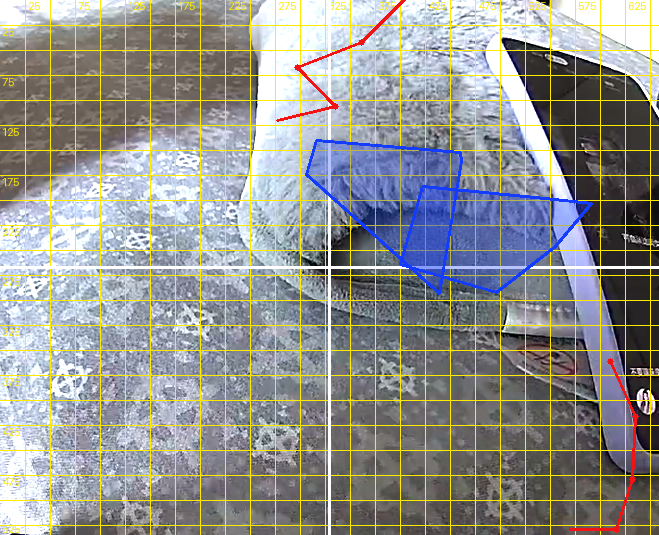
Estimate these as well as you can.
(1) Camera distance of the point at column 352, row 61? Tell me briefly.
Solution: Roughly 203 mm.
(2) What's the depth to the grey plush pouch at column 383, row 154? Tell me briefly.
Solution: Approximately 159 mm.
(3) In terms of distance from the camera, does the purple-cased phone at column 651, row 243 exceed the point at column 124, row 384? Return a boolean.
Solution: true
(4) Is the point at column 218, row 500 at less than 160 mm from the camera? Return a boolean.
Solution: true
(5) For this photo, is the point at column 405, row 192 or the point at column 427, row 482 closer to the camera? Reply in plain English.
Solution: The point at column 427, row 482, by the look of it.
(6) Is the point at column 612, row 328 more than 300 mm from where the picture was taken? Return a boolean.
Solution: false
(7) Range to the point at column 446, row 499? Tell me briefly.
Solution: Somewhere near 119 mm.
